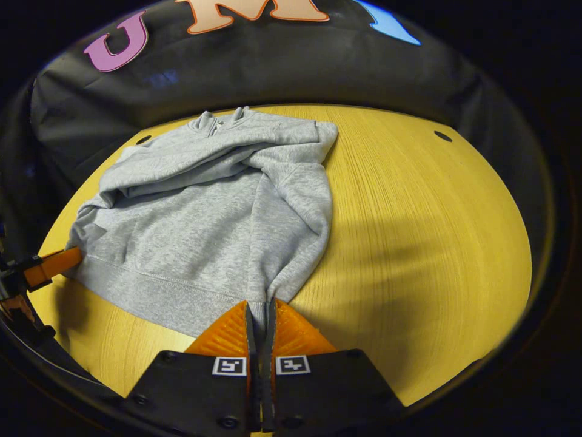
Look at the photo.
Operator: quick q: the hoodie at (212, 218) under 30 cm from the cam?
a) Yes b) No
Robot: a
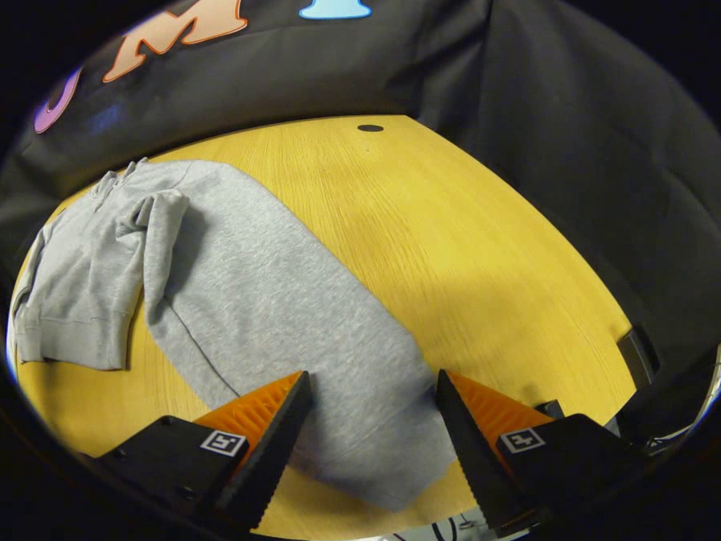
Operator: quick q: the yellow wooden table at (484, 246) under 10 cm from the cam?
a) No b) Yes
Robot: a
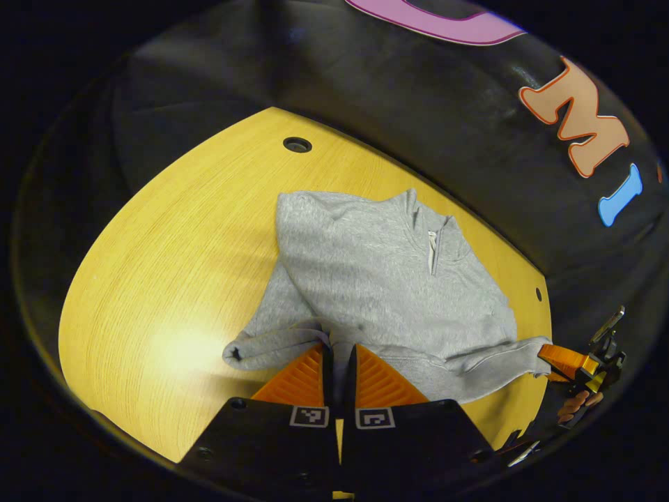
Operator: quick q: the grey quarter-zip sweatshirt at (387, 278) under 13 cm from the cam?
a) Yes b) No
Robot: b
